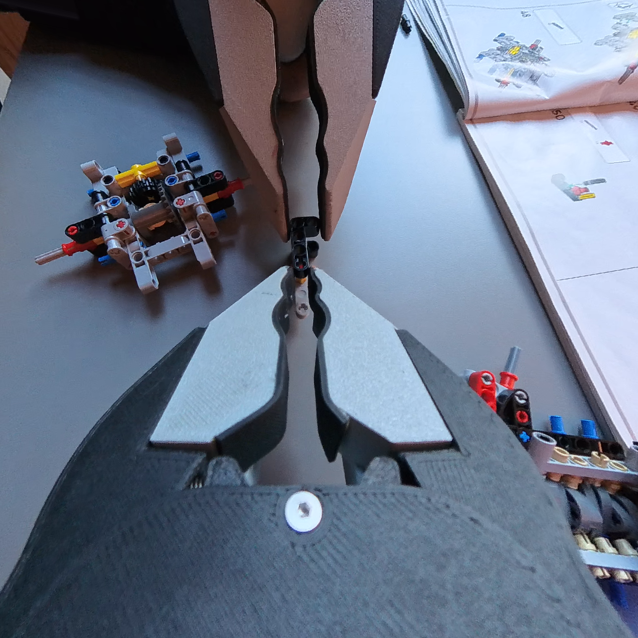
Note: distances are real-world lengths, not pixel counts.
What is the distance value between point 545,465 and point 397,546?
11.2cm

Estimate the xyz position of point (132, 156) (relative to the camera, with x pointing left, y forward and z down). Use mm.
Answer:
(127, 194, -110)

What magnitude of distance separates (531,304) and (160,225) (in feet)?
0.710

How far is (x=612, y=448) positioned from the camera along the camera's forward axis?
0.533ft

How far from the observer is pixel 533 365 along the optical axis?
175 mm

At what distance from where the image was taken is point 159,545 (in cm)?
4.7

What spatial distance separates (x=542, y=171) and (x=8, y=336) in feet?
1.104

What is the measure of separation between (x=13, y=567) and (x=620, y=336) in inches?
12.34

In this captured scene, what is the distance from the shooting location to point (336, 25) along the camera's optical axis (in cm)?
11.9

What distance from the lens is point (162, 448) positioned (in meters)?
0.064

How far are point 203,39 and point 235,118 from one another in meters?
0.031

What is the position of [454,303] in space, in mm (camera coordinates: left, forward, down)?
(-77, 181, -10)

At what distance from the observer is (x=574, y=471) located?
0.129 m

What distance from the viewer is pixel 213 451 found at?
64 millimetres

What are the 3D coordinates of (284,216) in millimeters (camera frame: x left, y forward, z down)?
(17, 144, -50)

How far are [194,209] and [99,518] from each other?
0.144 metres

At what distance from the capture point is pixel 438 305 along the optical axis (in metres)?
0.180

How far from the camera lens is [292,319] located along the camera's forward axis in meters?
0.171
